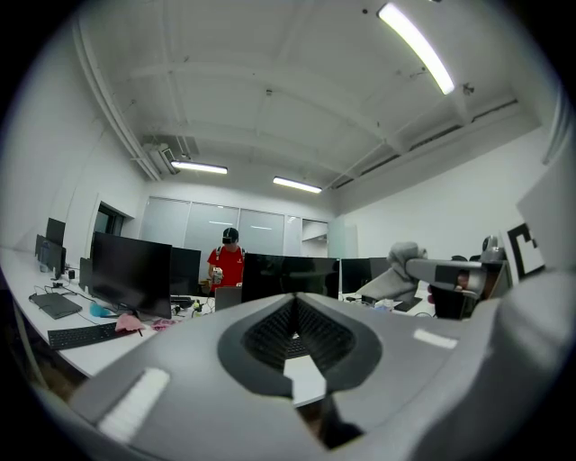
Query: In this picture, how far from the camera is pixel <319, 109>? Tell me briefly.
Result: Maybe 182cm.
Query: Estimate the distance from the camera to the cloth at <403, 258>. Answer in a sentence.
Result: That's 16cm.
